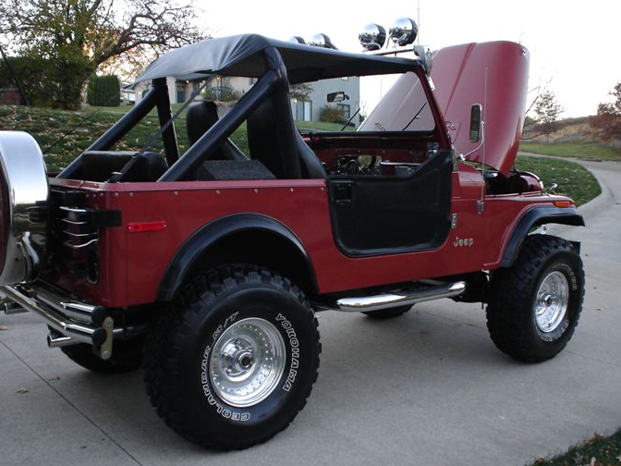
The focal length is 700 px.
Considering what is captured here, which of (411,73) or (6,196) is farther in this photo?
(411,73)

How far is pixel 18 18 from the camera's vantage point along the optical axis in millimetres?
19707

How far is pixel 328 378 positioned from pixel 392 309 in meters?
1.60

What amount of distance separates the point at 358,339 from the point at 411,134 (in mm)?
1818

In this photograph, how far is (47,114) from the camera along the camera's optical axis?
14.0 meters

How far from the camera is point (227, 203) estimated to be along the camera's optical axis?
3620mm

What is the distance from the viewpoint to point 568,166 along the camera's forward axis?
18724 mm

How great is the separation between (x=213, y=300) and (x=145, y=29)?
21106 millimetres

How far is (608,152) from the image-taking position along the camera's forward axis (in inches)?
1153

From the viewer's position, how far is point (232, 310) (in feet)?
11.7

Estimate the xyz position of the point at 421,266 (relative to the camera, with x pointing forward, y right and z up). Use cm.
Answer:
(463, 74, -22)

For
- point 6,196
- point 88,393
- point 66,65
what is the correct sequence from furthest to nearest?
point 66,65 > point 88,393 > point 6,196

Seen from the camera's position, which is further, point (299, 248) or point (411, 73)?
point (411, 73)

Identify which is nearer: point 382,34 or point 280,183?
point 280,183

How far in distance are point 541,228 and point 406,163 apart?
1.48 metres

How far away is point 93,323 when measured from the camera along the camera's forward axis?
328 centimetres

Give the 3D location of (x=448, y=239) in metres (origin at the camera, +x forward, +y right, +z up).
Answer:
(4.72, 0.93, -0.05)

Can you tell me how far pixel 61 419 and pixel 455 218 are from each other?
2.80m

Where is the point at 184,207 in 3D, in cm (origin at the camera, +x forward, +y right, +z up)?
(346, -63, 13)

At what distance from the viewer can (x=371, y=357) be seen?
212 inches

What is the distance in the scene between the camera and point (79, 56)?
19.2 meters

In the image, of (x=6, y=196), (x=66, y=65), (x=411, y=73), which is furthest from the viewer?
(x=66, y=65)

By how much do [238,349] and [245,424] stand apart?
0.39 m
